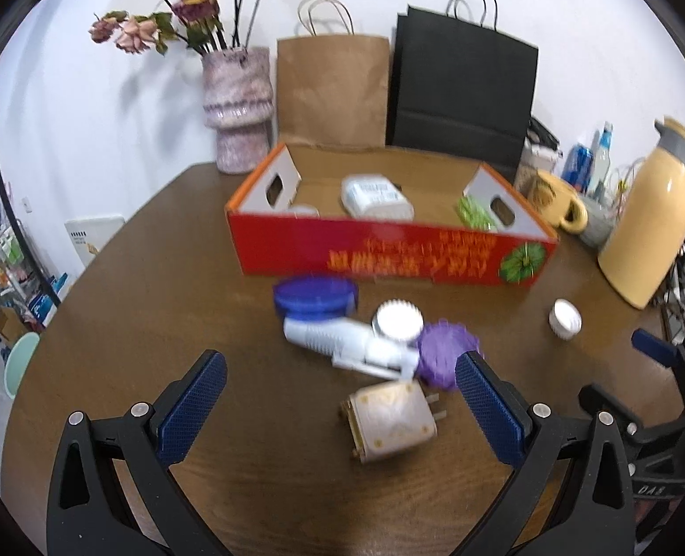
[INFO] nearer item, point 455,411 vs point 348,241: point 455,411
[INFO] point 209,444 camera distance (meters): 0.13
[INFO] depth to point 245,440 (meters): 0.14
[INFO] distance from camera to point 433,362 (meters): 0.17
